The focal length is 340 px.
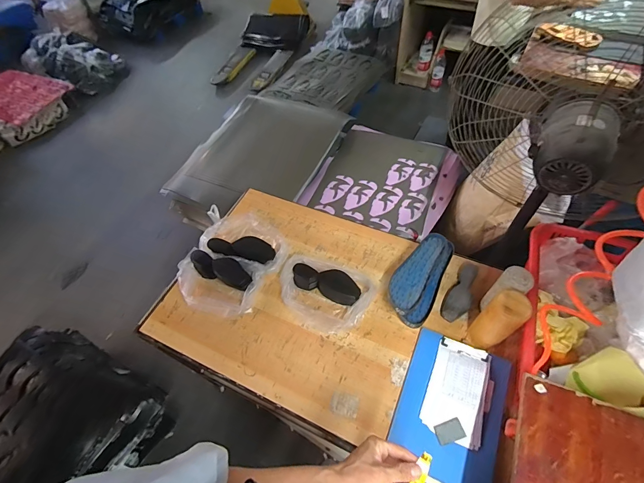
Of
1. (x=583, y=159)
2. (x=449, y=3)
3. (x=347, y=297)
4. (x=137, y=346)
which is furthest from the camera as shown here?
(x=449, y=3)

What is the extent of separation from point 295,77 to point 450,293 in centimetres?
228.7

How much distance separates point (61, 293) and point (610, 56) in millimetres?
2908

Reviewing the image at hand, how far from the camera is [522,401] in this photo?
627mm

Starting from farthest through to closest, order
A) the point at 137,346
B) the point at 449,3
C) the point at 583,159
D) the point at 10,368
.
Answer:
the point at 449,3 → the point at 137,346 → the point at 10,368 → the point at 583,159

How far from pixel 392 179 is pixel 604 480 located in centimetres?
140.9

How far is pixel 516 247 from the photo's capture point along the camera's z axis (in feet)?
3.489

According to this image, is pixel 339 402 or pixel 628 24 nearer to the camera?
pixel 339 402

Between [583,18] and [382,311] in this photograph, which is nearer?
[382,311]

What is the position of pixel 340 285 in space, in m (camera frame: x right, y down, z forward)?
(0.051, 0.124, 0.940)

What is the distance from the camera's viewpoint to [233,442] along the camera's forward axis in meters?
1.400

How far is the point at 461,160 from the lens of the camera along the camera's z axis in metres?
1.857

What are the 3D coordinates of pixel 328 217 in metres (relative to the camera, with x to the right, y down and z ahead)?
(0.022, -0.082, 1.181)

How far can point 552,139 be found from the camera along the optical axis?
0.744 meters

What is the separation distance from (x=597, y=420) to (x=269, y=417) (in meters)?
1.208

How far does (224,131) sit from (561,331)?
1.793 m

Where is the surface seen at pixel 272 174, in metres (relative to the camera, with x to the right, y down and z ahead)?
(-0.254, -0.342, 1.724)

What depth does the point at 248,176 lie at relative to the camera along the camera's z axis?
1.715m

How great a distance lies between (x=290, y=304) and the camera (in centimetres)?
94.4

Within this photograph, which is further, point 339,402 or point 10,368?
point 10,368

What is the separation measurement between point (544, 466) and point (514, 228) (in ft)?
2.283

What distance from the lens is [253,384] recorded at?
0.876m

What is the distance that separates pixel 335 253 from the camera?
1.092 meters
